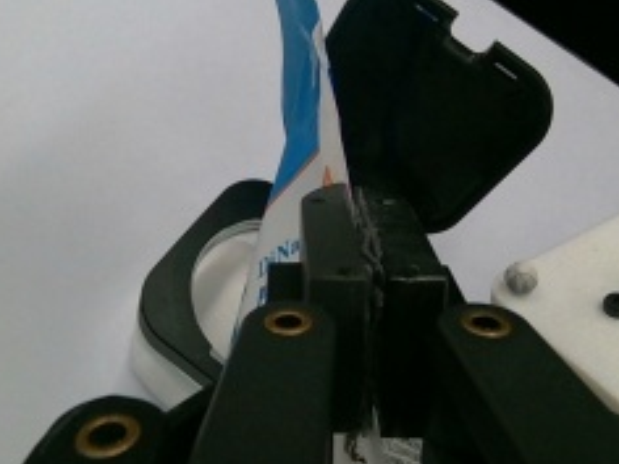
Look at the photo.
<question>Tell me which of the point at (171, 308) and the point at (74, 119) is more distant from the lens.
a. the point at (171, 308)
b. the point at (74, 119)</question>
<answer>b</answer>
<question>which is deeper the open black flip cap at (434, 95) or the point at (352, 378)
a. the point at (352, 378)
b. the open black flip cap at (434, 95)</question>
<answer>b</answer>
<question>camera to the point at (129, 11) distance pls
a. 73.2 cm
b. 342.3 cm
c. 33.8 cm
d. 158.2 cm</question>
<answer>c</answer>
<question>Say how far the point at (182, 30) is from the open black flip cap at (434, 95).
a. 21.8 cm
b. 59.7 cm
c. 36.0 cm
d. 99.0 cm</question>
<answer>a</answer>
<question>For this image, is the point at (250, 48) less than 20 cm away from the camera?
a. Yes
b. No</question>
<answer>b</answer>
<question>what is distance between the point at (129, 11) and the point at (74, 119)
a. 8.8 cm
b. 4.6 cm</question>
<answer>a</answer>
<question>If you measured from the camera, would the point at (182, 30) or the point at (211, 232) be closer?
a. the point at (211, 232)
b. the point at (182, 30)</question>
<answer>a</answer>
